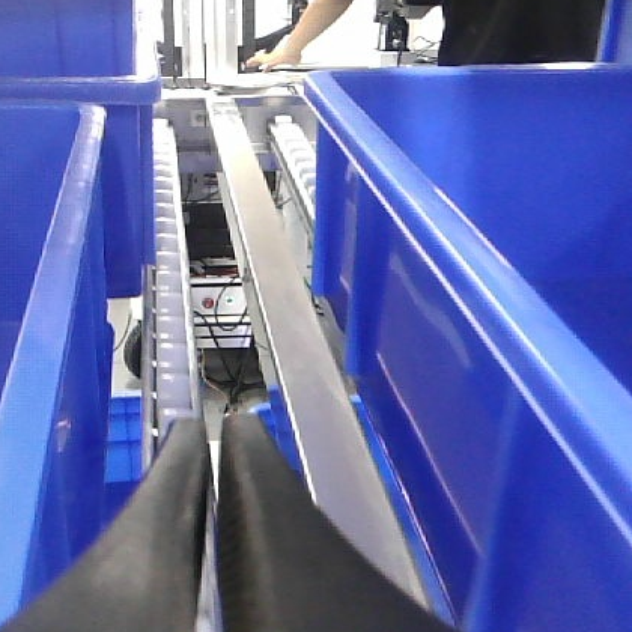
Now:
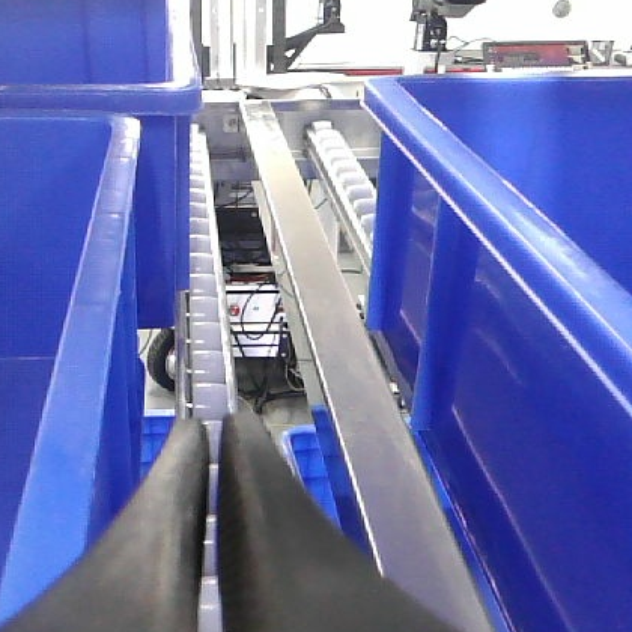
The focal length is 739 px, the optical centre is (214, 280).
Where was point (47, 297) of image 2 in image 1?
[24, 267]
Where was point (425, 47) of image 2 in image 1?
[387, 47]
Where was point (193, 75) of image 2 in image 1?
[155, 69]
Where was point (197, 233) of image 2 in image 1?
[163, 217]
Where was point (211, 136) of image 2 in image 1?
[179, 130]
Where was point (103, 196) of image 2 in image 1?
[71, 169]
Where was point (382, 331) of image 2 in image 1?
[326, 296]
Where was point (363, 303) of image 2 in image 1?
[309, 274]
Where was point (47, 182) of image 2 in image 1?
[23, 164]
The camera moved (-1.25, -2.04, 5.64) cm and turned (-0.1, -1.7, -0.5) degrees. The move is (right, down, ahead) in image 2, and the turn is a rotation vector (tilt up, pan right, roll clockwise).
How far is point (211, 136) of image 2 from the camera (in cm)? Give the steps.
Match in image 1: (179, 130)
Lens distortion: small
Corrected for the turn = (179, 130) rotated by (0.1, 1.7, 0.5) degrees = (202, 129)
Disparity in x = 202 - 211 = -9 px, too small to triangulate
Depth by eye ≈ 99.7 cm
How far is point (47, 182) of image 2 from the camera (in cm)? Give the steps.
Match in image 1: (23, 164)
Lens distortion: small
Corrected for the turn = (23, 164) rotated by (0.1, 1.7, 0.5) degrees = (47, 162)
Disparity in y = 162 - 182 = -20 px
Pixels from centre = 162 - 280 = -118 px
Depth = (focal length · move down - pixels from centre · move ahead) / disparity = (739 · (-2.04) - (-118) · 5.64) / (-20) = (-1507.56 - (-665.52)) / (-20) = -842.04 / (-20) = 42.1 cm
